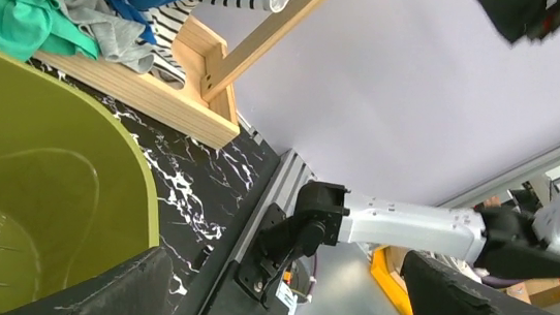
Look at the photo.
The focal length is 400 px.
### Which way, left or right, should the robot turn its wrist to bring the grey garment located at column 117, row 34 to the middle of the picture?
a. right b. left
b. left

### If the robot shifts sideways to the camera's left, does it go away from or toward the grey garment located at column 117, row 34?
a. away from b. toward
b. toward

